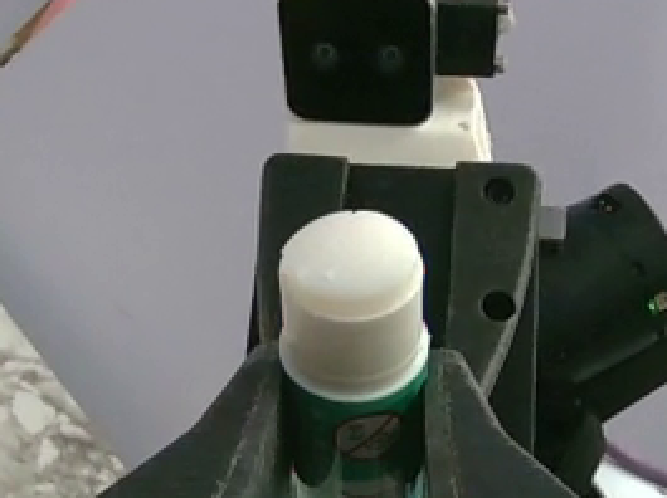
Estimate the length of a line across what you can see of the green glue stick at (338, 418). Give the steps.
Real size ≈ 1.5 cm
Edges: (285, 418), (416, 418)
Size in pixels = 416 − 285 = 131 px
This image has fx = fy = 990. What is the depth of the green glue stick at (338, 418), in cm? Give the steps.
Distance from the camera = focal length × real size ÷ size in pixels = 990 × 1.5 ÷ 131 = 11.3 cm
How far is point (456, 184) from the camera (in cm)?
24.8
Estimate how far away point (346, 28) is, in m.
0.262
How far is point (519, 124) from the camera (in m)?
0.856
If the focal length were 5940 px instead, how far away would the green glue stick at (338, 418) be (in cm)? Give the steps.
Distance from the camera = focal length × real size ÷ size in pixels = 5940 × 1.5 ÷ 131 = 68.0 cm
